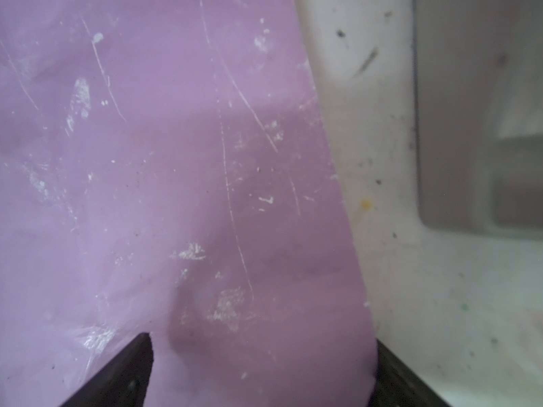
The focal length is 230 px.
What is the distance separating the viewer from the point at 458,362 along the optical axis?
9.4 cm

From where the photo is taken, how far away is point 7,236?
0.103 m

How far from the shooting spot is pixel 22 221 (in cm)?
10.2

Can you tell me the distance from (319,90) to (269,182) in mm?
39

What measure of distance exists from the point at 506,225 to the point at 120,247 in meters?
0.136

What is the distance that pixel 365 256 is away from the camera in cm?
9.6

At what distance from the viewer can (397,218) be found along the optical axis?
0.094 m

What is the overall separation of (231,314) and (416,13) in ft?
0.418

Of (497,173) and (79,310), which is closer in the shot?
(497,173)

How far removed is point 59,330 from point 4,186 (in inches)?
2.82

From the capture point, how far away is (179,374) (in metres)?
0.098

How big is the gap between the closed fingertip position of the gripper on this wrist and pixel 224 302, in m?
0.020

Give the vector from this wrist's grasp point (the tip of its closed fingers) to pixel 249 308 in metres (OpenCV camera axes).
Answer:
(-0.001, -0.013, 0.004)

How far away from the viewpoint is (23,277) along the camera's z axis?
104 mm

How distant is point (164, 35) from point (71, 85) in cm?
4.8

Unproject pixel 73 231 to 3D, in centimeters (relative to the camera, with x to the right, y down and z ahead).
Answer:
(-9.4, 1.2, 10.0)

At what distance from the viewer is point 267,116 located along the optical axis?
9.2 cm

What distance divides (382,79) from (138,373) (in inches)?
5.27

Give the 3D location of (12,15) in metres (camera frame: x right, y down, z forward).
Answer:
(-0.117, -0.080, 0.099)

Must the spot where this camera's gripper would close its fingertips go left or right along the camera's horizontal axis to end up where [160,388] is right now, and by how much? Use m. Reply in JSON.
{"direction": "left", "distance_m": 0.043}

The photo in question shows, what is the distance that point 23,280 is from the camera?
10.4cm

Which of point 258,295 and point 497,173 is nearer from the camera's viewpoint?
point 497,173

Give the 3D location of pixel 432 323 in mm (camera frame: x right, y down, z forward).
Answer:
(64, 45, 94)
